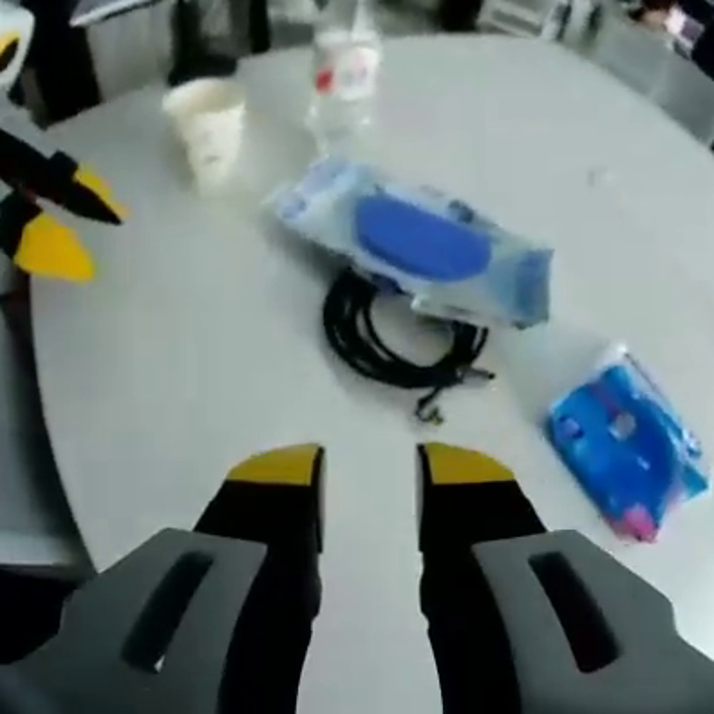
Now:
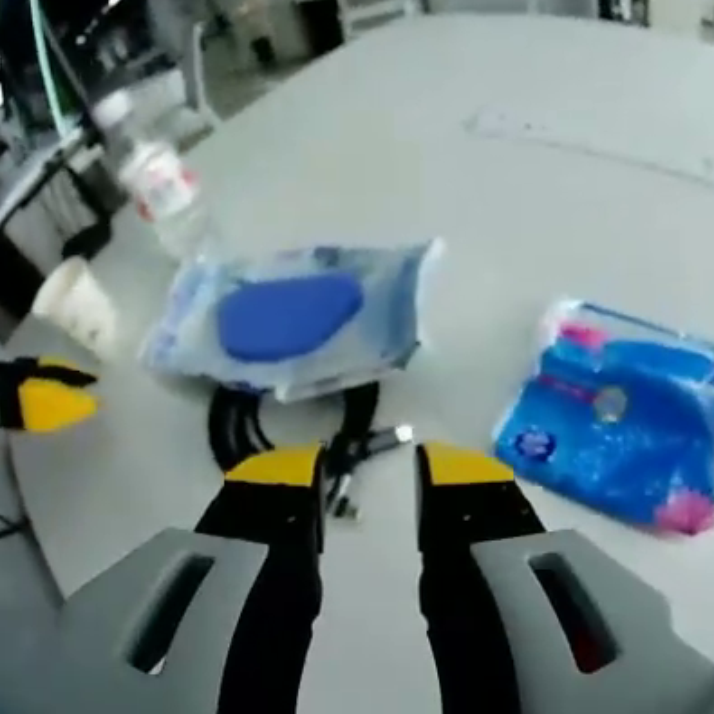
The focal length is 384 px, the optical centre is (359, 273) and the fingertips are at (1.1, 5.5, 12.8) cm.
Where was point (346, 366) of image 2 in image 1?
[476, 306]
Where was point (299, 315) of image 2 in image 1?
[435, 246]
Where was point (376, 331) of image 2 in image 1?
[504, 293]
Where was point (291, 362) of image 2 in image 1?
[425, 281]
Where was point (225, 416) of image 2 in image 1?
[340, 301]
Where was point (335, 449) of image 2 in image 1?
[441, 367]
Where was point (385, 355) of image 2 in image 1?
[512, 314]
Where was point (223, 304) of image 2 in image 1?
[362, 201]
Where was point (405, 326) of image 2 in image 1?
[536, 301]
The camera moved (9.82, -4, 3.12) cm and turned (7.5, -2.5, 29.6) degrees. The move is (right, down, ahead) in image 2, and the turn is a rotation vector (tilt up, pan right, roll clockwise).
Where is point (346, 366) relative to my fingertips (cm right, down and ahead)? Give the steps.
Match in image 1: (476, 306)
Lens distortion: small
Without the rotation = (476, 306) rotated by (-7.5, 2.5, -29.6) degrees = (509, 288)
Parallax in x = 509 - 346 = 163 px
Pixels from centre = 509 - 359 = 150 px
Depth = (focal length * move right - pixels from centre * move ahead) / parallax = (384 * 9.82 - 150 * 3.12) / 163 = (3770.88 - 468) / 163 = 3302.88 / 163 = 20.3 cm
Right of the camera = (x - centre x) * depth / focal length = (346 - 359) * 20.3 / 384 = -0.7 cm
Down from the camera = (y - centre y) * depth / focal length = (366 - 273) * 20.3 / 384 = 4.9 cm
From the fingertips = (right, down, depth) - fingertips = (-0.7, 4.9, 20.3) - (1.1, 5.5, 12.8) = (-1.8, -0.6, 7.5) cm
If I closed now, would that point be between the fingertips? no
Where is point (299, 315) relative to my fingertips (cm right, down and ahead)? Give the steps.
Match in image 1: (435, 246)
Lens distortion: small
Without the rotation = (435, 246) rotated by (-7.5, 2.5, -29.6) degrees = (441, 256)
Parallax in x = 441 - 299 = 142 px
Pixels from centre = 441 - 359 = 82 px
Depth = (focal length * move right - pixels from centre * move ahead) / parallax = (384 * 9.82 - 82 * 3.12) / 142 = (3770.88 - 255.84) / 142 = 3515.04 / 142 = 24.8 cm
Right of the camera = (x - centre x) * depth / focal length = (299 - 359) * 24.8 / 384 = -3.9 cm
Down from the camera = (y - centre y) * depth / focal length = (315 - 273) * 24.8 / 384 = 2.7 cm
From the fingertips = (right, down, depth) - fingertips = (-3.9, 2.7, 24.8) - (1.1, 5.5, 12.8) = (-5.0, -2.8, 12.0) cm
If I closed now, would that point be between the fingertips? no
